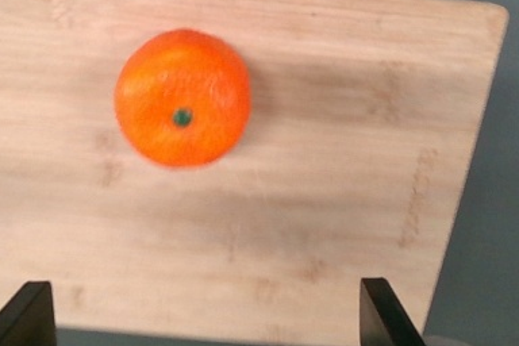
(1) Break down the path from the hand to the orange into its three gripper-frame parts. Answer in cm.
Solution: left 1.7 cm / up 6.7 cm / forward 8.1 cm
(2) Sideways, where's the cutting board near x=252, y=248 compared to the fingertips? Answer in cm.
Solution: right 1.6 cm
(3) fingertips to the cutting board, forward component along the gripper's pointing direction only? Answer in cm.
Solution: 16.4 cm
